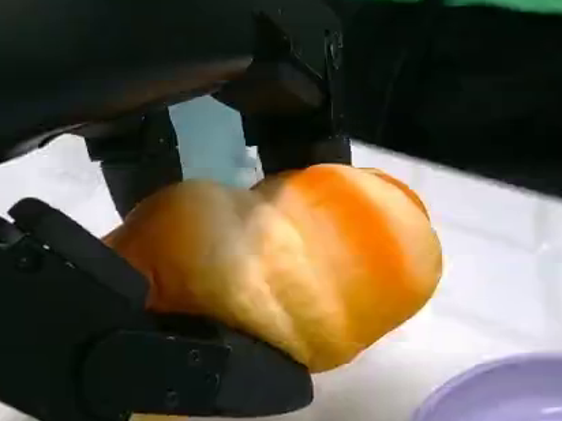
### At which pixel can you see the white table, and how far away, in cm?
(557, 254), 33.7 cm

### Camera distance of pixel (542, 294), in cm? Number only.
29.6

### What distance is pixel (531, 89) from the camera at, in cm? Number only.
62.6

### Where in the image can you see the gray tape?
not in the image

